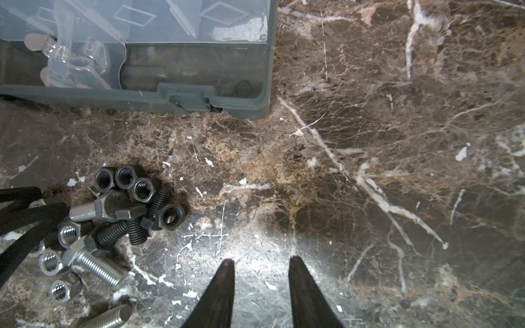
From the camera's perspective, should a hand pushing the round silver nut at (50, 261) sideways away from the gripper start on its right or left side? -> right
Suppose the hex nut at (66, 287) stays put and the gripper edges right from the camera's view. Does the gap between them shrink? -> no
